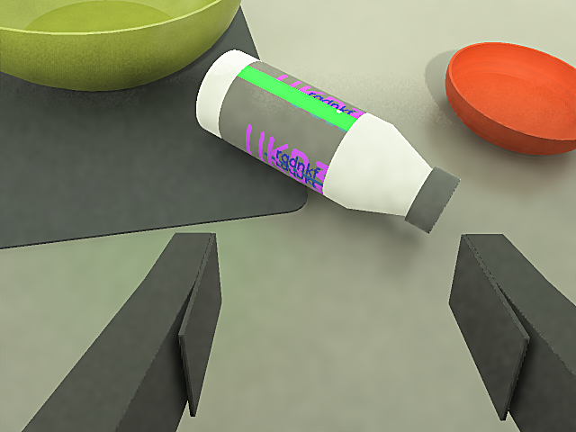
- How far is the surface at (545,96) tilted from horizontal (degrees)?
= 0
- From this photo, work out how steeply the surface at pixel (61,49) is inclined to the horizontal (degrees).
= 85
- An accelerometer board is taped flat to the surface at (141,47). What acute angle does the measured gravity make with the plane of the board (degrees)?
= 10
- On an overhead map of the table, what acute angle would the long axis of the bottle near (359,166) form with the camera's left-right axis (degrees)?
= 34
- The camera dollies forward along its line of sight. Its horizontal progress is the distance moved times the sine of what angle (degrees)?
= 40
